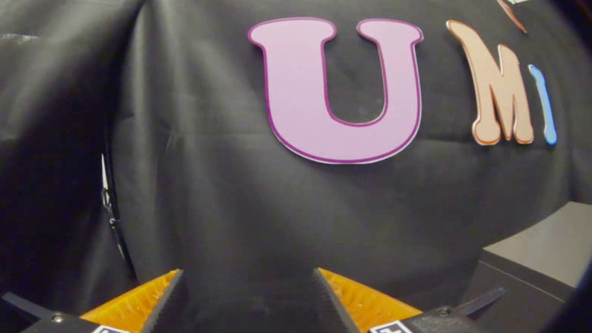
| estimated 3D distance, point column 107, row 237 to the black cloth wall located at column 219, row 197 | 7.7 in |
| estimated 3D distance, point column 68, row 219 to point column 344, row 229 | 16.4 in |
| estimated 3D distance, point column 219, row 197 to point column 374, row 136 | 10.7 in |
| estimated 3D distance, point column 153, row 245 to point column 231, row 207 | 5.7 in |
| camera range to the black cloth wall located at column 219, row 197 | 15.1 in |
| further back: point column 153, row 245 or point column 219, row 197 | point column 219, row 197 |
